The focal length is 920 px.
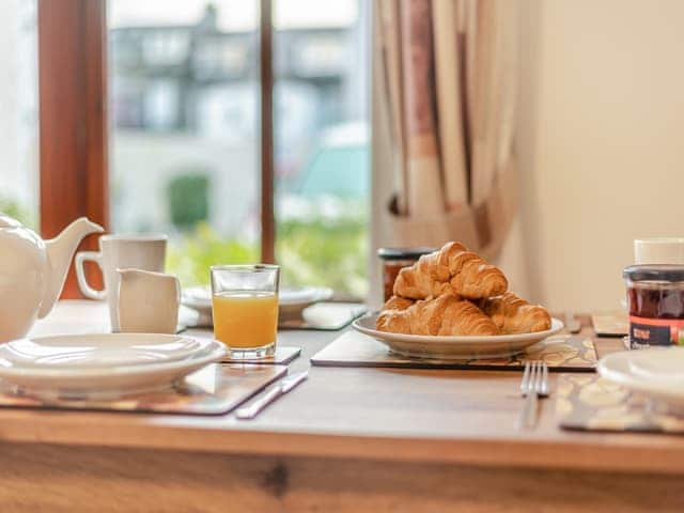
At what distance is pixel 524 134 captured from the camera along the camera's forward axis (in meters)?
2.11

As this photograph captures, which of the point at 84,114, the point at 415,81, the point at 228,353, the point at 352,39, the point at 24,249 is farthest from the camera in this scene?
the point at 352,39

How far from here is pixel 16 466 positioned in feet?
2.88

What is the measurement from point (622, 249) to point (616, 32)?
485 mm

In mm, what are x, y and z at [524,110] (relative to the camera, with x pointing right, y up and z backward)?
(416, 333, -2102)

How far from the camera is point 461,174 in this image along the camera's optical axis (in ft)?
6.64

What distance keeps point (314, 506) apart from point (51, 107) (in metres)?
1.95

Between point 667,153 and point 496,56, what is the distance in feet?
1.45

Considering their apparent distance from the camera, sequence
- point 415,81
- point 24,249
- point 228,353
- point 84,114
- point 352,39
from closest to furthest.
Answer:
point 228,353, point 24,249, point 415,81, point 84,114, point 352,39

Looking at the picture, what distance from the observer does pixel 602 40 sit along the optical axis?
6.75 feet

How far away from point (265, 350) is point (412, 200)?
0.95 metres

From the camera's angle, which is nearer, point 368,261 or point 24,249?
point 24,249

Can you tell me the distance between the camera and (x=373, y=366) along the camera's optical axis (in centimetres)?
109

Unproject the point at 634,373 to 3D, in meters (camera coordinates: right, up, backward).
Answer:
(0.27, -0.11, -0.86)

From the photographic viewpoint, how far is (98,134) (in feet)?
8.24

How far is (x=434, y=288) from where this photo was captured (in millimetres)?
1178

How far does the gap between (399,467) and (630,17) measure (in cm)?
155

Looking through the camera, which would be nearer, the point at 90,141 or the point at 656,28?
the point at 656,28

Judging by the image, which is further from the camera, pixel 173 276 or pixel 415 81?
pixel 415 81

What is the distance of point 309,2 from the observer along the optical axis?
4969mm

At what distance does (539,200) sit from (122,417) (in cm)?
146

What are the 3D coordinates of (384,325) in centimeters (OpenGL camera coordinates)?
(5, -9, -117)

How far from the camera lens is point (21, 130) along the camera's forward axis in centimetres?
270
